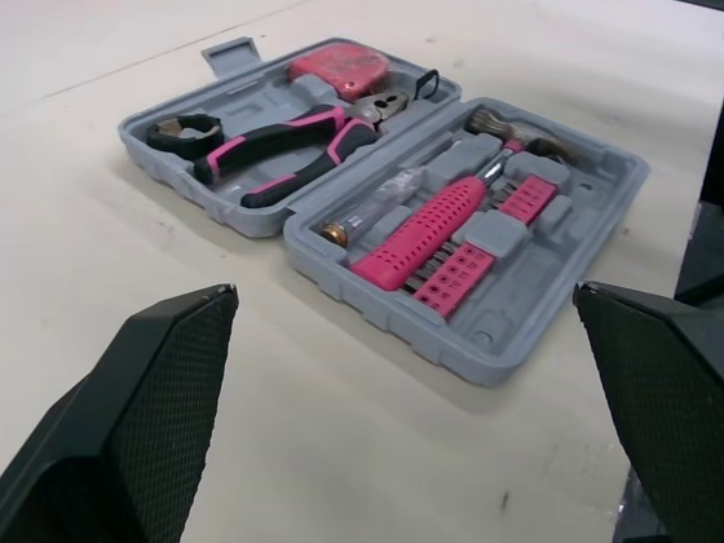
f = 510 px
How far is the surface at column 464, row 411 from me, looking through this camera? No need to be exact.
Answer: Approximately 19 centimetres
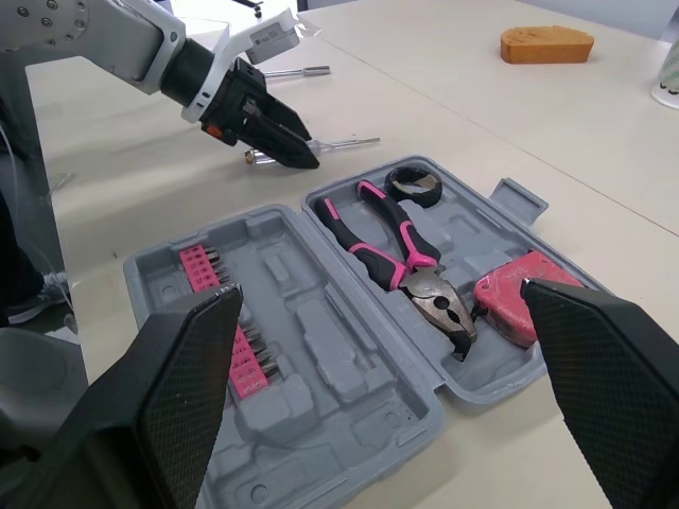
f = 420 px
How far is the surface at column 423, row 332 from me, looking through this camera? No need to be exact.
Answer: Approximately 23 centimetres
